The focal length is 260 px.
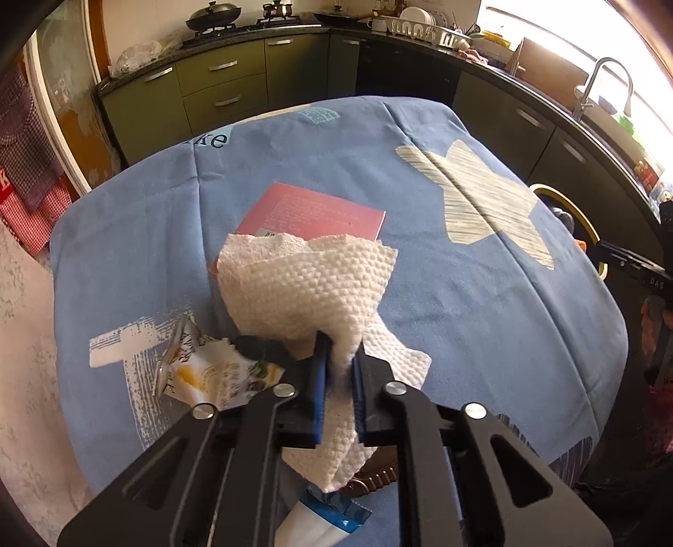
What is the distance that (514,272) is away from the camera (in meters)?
0.20

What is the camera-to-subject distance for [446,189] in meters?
0.25

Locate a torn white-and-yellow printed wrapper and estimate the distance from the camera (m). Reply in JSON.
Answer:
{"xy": [210, 372], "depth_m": 0.114}

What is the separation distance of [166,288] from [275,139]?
0.20m

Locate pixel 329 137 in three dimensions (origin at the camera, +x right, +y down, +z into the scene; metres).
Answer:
(-0.004, -0.167, 0.278)

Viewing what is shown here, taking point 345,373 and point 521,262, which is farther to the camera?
point 521,262

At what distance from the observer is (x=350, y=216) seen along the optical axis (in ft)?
0.47

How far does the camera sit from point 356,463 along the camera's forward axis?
0.09 meters

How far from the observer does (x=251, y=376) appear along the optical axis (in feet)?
0.36

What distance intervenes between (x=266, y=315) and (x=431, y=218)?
0.604 ft

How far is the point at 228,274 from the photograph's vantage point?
0.378 feet

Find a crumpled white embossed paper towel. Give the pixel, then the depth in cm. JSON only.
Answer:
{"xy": [307, 289], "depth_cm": 10.5}

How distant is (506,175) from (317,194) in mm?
308

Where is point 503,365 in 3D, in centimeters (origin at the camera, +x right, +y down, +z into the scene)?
(12.8, 6.7, 15.7)

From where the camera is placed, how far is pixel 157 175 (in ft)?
0.76

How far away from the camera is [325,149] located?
0.889 ft

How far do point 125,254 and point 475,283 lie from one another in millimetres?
319

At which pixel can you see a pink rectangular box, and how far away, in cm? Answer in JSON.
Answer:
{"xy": [311, 212], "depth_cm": 14.4}

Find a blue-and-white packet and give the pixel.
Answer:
[324,516]

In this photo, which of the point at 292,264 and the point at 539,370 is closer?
the point at 292,264

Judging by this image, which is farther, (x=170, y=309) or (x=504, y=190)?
(x=504, y=190)
